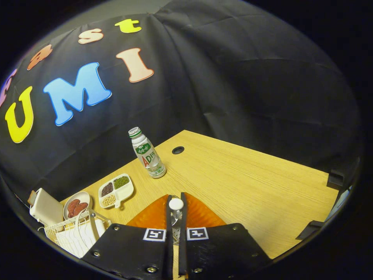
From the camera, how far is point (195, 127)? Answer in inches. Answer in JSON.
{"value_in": 36.6}
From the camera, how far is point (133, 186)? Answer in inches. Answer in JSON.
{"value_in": 14.9}
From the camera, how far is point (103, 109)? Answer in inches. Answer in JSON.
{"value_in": 22.0}
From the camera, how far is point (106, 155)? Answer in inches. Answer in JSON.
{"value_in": 23.3}
